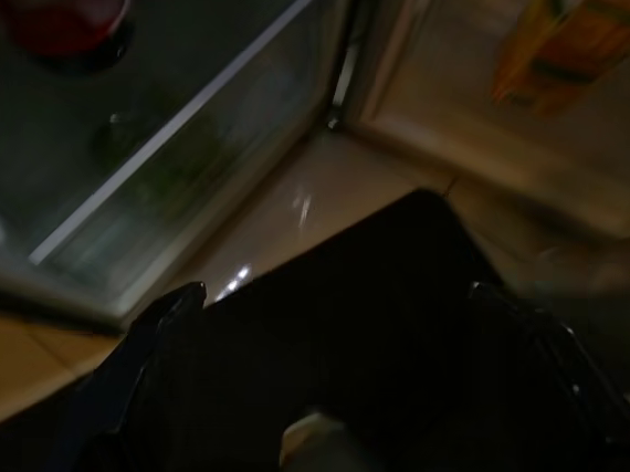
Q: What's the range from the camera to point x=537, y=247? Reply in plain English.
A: The camera is separated from point x=537, y=247 by 86.0 cm.
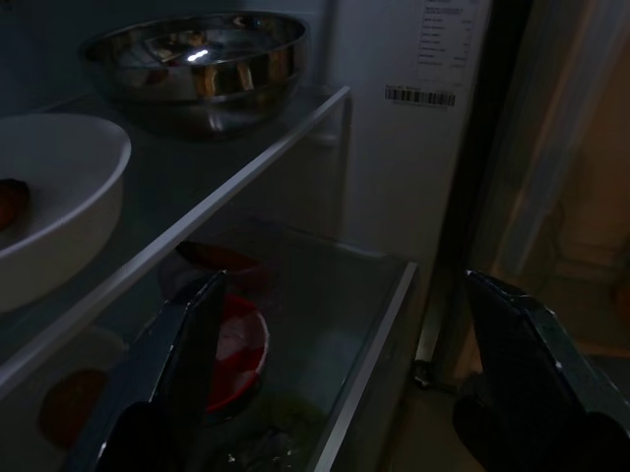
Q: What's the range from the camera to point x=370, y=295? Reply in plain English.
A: The camera is separated from point x=370, y=295 by 52.0 cm.
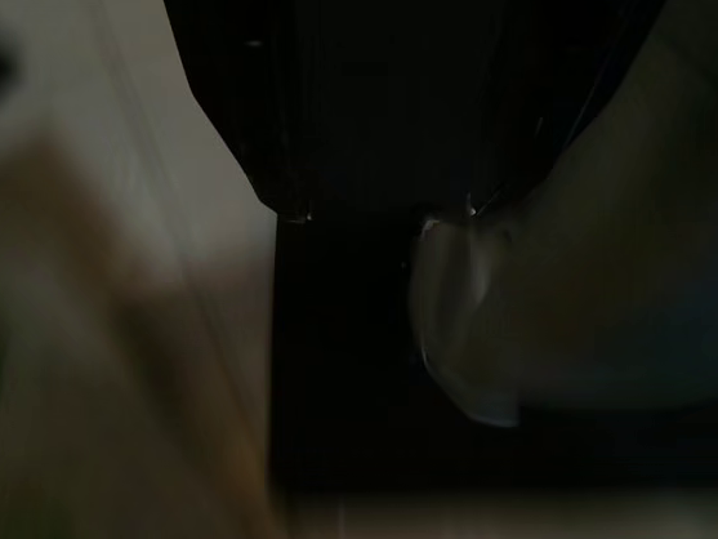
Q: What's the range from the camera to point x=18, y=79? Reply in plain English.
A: The camera is separated from point x=18, y=79 by 80.8 cm.
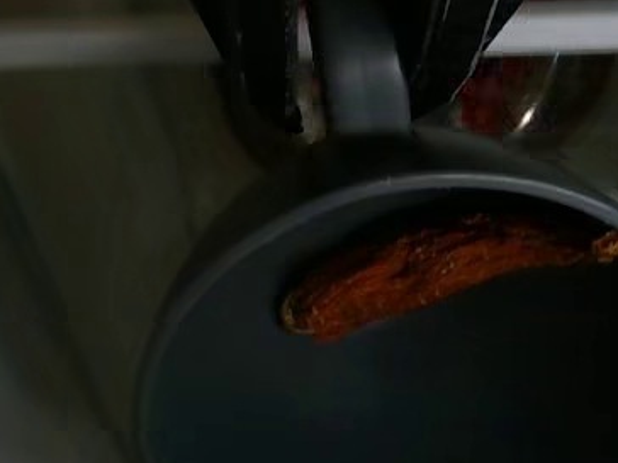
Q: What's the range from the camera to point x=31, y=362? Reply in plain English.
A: The camera is separated from point x=31, y=362 by 21.1 cm.
